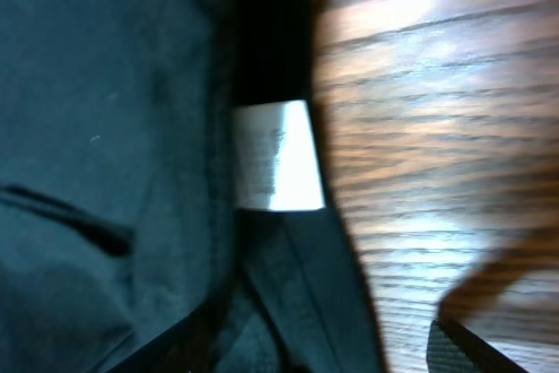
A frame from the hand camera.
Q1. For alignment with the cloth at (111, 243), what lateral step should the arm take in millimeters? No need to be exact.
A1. Left by 71 millimeters

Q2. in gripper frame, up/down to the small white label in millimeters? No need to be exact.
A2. Up by 41 millimeters

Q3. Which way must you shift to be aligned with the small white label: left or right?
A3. Left

